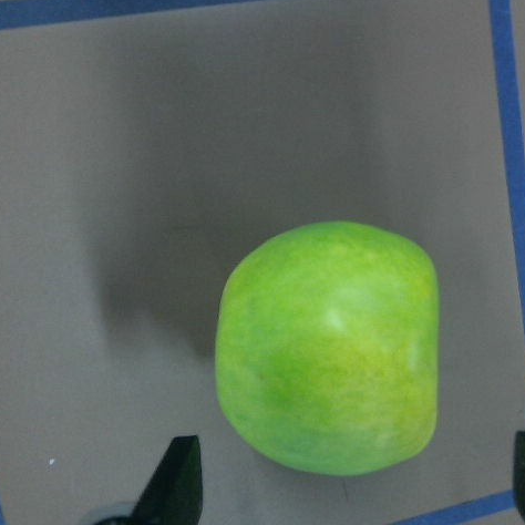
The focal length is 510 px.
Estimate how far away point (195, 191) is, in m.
0.19
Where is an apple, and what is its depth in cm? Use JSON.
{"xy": [329, 319], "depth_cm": 15.0}
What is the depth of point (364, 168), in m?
0.20
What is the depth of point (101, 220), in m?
0.19
